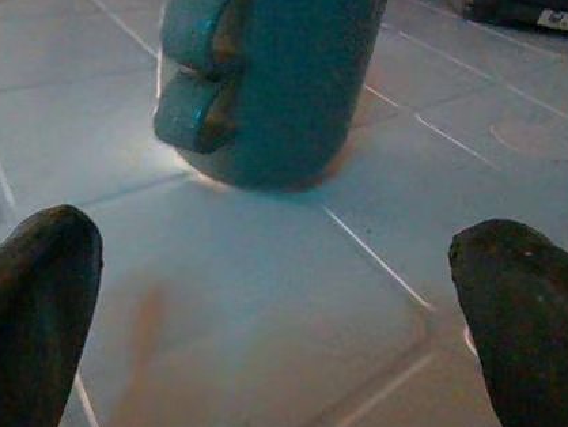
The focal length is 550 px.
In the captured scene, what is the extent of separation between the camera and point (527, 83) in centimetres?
33.1

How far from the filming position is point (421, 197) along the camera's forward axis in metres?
0.204

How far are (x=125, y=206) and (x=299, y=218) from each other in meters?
0.055

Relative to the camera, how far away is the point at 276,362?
129mm

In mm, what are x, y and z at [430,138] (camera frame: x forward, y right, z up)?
(249, 64, 33)

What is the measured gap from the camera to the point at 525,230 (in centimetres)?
9.3

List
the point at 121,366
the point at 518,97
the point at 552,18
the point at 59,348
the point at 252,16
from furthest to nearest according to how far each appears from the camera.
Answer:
the point at 552,18 > the point at 518,97 > the point at 252,16 > the point at 121,366 > the point at 59,348

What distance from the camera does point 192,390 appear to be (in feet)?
0.388

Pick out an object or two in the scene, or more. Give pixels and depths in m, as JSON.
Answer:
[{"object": "mug", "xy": [276, 40], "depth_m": 0.154}]

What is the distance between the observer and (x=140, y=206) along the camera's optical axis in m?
0.170

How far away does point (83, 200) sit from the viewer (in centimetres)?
16.7

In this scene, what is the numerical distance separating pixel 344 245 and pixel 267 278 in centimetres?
3.1

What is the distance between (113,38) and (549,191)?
8.54 inches

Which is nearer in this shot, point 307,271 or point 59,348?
point 59,348

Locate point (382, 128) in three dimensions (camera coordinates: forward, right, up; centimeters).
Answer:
(24.7, 4.3, 3.7)

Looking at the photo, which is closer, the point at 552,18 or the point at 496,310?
the point at 496,310

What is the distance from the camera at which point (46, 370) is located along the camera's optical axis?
0.237 ft

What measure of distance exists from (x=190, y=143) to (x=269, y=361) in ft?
0.201
